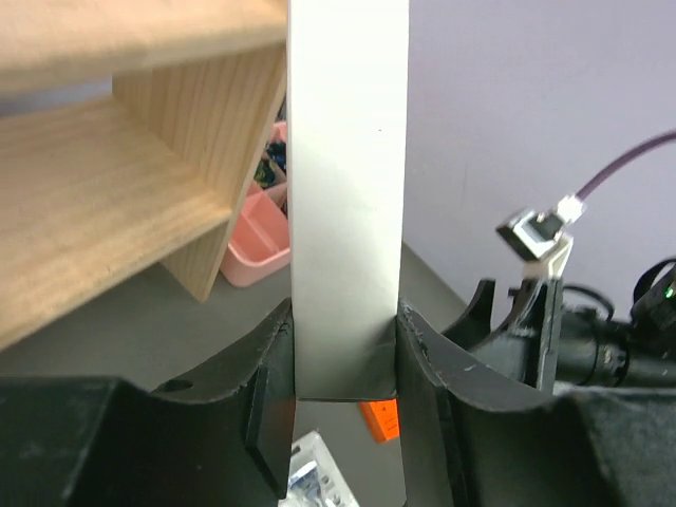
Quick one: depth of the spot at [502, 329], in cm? ~28.2 cm
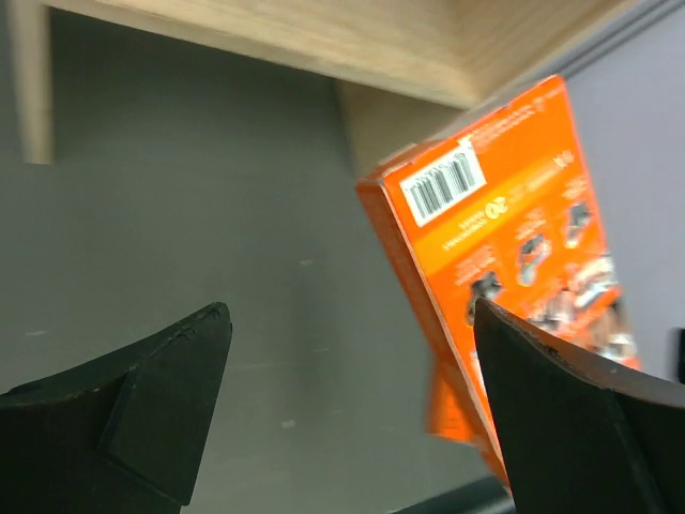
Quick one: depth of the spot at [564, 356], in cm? ~9.4 cm
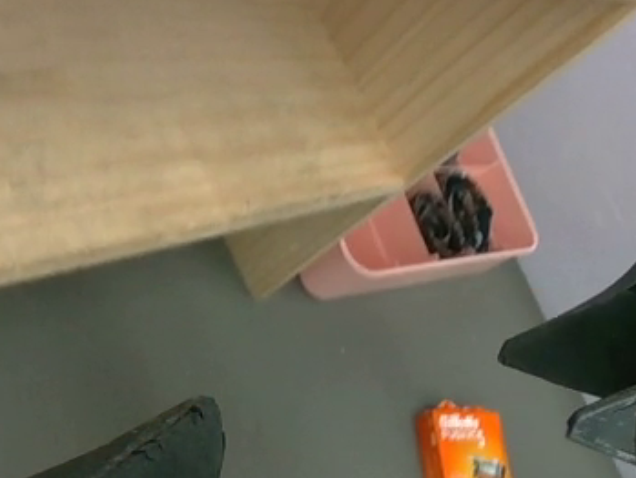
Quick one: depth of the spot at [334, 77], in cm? ~51.5 cm
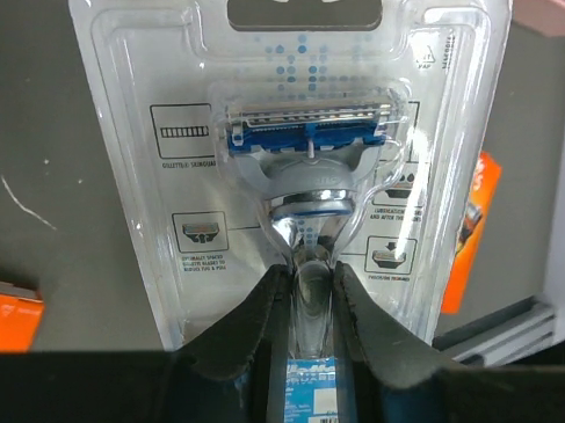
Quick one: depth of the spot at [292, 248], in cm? ~12.9 cm
